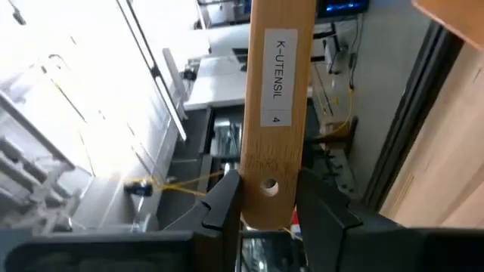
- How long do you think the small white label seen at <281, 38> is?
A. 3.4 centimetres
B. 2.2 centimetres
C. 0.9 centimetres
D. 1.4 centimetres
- A
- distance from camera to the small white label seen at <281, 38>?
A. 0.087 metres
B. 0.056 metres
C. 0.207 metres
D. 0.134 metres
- A
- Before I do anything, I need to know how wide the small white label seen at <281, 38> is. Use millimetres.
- 11 millimetres
